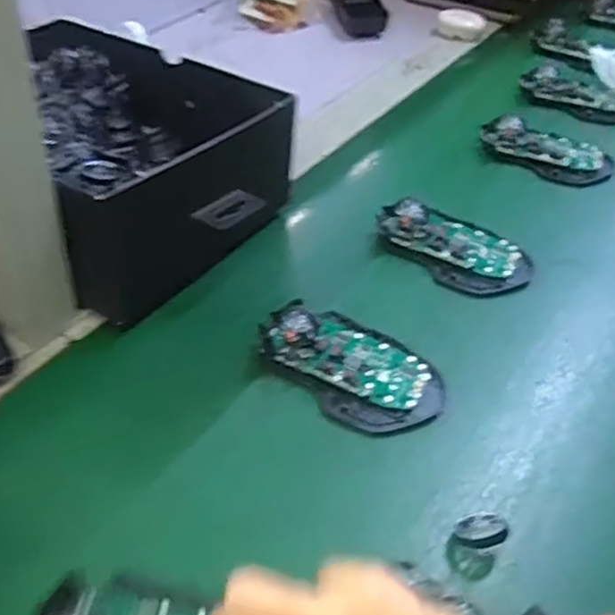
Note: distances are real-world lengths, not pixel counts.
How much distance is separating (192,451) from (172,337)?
0.274 ft

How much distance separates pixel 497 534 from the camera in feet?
1.149

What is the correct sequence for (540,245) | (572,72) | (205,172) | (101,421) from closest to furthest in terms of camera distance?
1. (101,421)
2. (205,172)
3. (540,245)
4. (572,72)

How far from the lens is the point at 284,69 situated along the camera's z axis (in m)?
0.780

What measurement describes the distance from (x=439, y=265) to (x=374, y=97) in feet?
0.906

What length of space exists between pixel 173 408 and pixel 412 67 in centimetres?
53.2

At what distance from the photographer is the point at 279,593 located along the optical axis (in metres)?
0.252

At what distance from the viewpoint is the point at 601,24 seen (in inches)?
37.61

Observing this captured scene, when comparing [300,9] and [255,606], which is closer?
[255,606]

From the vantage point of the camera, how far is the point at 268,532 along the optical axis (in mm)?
370

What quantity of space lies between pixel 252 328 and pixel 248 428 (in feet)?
0.252

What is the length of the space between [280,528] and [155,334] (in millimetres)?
151

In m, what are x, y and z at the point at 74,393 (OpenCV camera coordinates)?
(-0.135, 0.050, 0.406)

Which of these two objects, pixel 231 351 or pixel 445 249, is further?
pixel 445 249

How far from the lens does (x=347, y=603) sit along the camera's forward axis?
24.5cm

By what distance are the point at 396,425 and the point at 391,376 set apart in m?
0.034

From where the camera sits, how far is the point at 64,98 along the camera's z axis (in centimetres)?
55.5

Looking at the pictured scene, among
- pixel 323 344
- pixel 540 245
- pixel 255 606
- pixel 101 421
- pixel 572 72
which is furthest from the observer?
pixel 572 72

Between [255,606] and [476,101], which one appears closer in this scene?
[255,606]

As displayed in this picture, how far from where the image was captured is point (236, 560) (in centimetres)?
35.5

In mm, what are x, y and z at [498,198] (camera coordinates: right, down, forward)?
(165, -94, 620)

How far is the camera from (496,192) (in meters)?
0.625

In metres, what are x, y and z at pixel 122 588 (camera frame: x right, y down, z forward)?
(-0.085, 0.129, 0.321)
